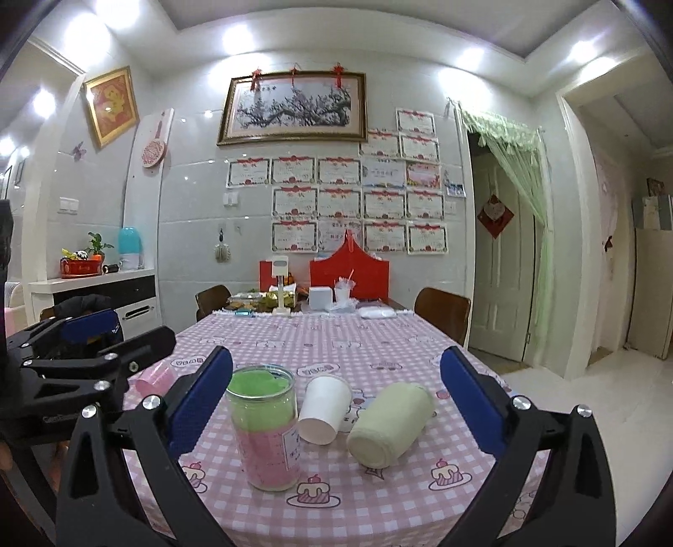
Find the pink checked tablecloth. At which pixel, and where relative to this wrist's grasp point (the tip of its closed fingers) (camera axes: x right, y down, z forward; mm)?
[379, 349], offset (112, 154, 510)

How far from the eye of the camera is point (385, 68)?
1.400 m

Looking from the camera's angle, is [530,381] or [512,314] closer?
[530,381]

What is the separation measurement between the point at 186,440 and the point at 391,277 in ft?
4.999

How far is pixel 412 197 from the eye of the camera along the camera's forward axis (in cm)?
150.0

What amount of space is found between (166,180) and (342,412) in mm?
1777

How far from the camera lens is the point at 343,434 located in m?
0.312

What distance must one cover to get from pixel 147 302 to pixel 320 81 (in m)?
1.815

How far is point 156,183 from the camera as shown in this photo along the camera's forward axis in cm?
136.6

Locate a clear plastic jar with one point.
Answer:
(265, 425)

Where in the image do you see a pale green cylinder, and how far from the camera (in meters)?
(389, 425), 0.242 meters

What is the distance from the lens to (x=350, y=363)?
0.561m

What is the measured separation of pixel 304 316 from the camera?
38.50 inches

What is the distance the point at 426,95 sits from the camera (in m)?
1.434

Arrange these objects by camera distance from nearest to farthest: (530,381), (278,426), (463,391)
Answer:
(463,391)
(278,426)
(530,381)

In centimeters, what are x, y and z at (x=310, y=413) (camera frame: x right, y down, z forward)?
(-3.1, 17.1, 29.0)

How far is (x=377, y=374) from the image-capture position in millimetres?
499

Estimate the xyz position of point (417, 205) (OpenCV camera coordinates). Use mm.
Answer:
(504, -431, 1505)

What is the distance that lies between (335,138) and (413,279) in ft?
3.242

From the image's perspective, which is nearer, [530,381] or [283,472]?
[283,472]
